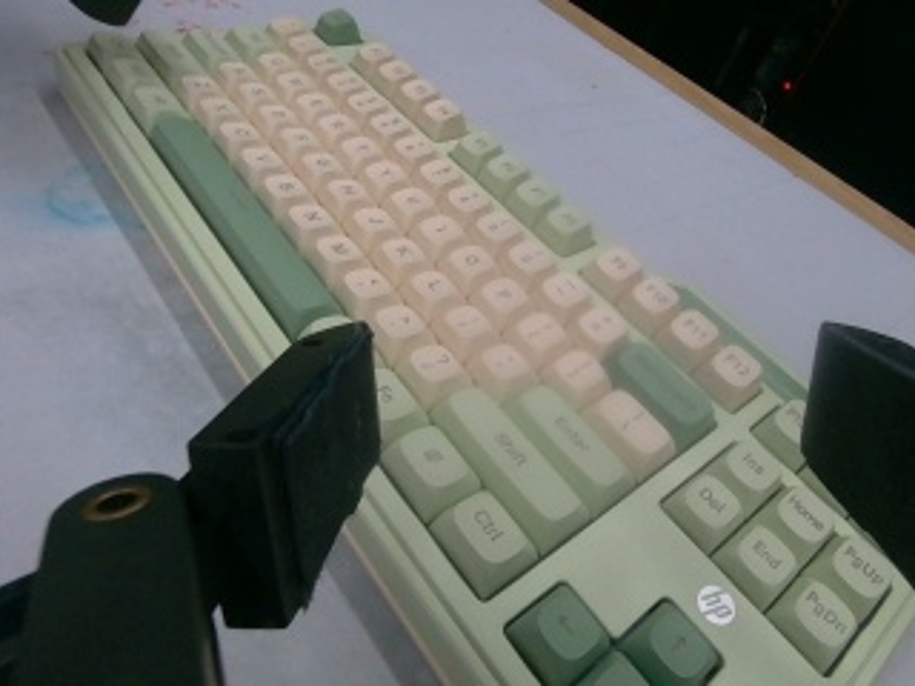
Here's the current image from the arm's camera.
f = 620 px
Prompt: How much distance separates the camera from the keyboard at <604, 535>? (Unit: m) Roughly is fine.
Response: 0.16 metres

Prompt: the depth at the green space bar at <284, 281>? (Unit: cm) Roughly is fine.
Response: 19 centimetres

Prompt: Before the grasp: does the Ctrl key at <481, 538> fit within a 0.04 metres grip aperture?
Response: Yes

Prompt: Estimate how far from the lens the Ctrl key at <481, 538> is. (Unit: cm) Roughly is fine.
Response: 15 centimetres

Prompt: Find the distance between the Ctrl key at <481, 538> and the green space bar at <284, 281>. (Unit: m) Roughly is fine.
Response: 0.10 metres

